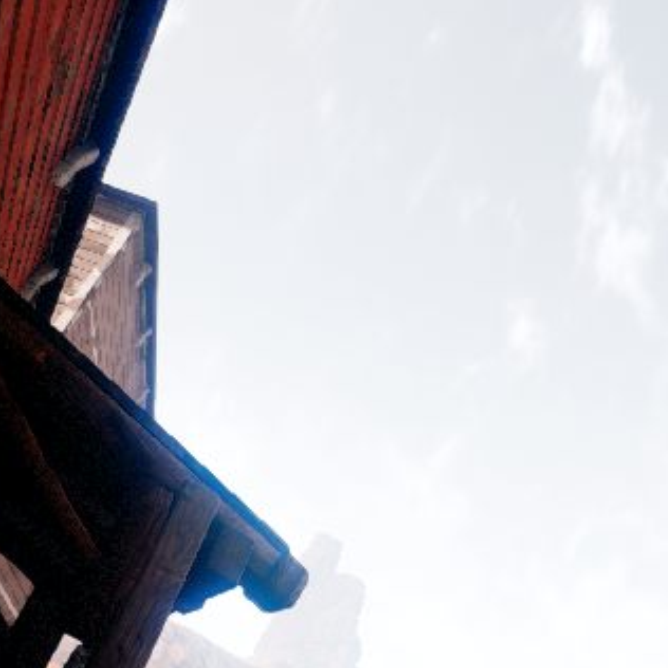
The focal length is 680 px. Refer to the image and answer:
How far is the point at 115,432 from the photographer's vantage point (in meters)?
2.36

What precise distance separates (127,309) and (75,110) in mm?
7853

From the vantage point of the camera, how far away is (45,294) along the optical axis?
7.56 meters

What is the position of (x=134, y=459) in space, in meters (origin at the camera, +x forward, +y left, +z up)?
(2.34, 0.73, -0.46)

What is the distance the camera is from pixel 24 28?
3.52 m

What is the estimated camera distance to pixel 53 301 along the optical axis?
7.60 metres

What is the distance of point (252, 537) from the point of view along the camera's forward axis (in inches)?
102

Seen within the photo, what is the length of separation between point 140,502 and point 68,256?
534 cm

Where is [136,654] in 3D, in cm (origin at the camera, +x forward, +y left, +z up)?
(199, 64, -105)

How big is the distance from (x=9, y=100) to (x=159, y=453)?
250cm

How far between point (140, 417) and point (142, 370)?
13.0 m

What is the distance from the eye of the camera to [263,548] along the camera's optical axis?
8.54ft

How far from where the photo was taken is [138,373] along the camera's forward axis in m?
14.9

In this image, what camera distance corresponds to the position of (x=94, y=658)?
1.93 meters

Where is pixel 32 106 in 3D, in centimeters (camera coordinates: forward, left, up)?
(424, 189, 138)

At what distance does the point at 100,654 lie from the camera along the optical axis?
6.34ft
